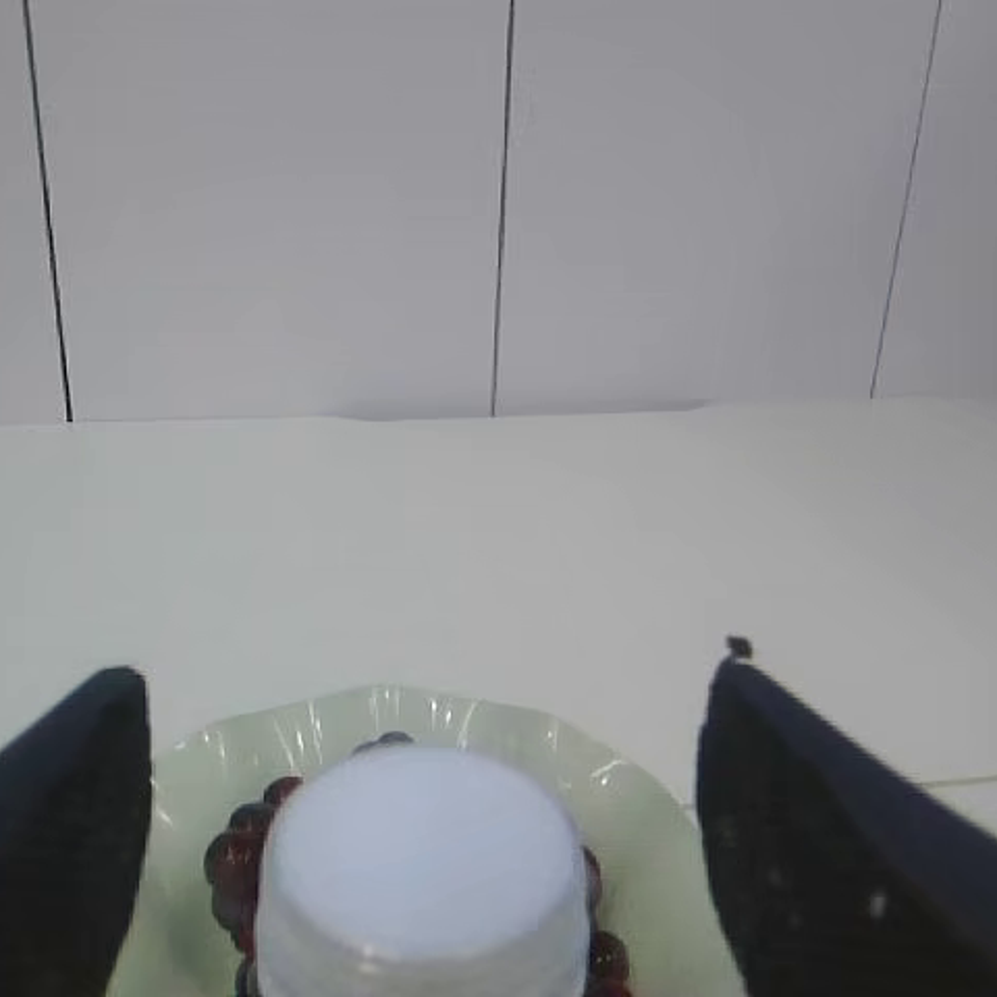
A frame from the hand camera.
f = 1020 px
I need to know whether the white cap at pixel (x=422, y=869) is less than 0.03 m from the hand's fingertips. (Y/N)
Y
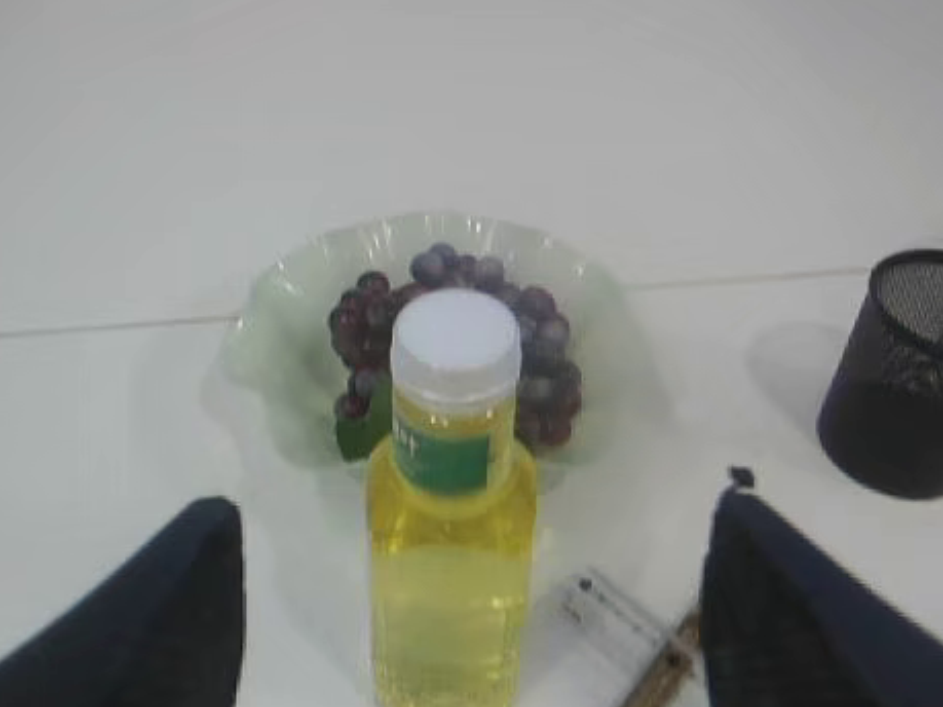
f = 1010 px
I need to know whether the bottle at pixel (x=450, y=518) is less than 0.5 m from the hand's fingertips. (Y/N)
Y
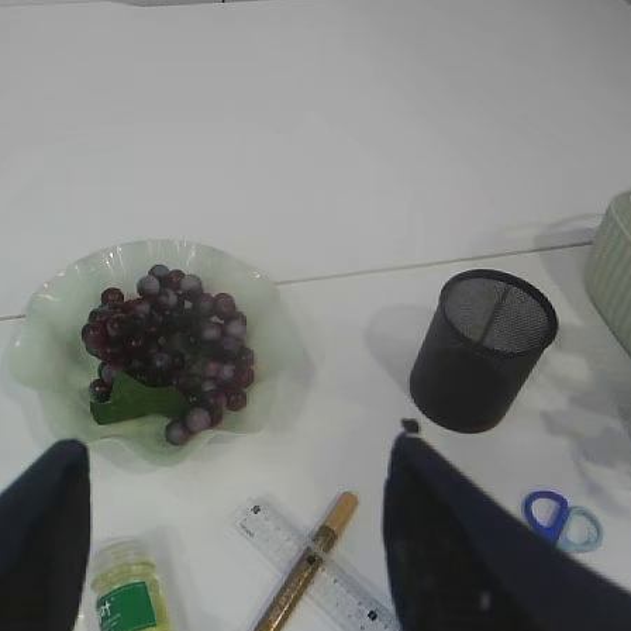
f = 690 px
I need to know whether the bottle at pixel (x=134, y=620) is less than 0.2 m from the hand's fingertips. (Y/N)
N
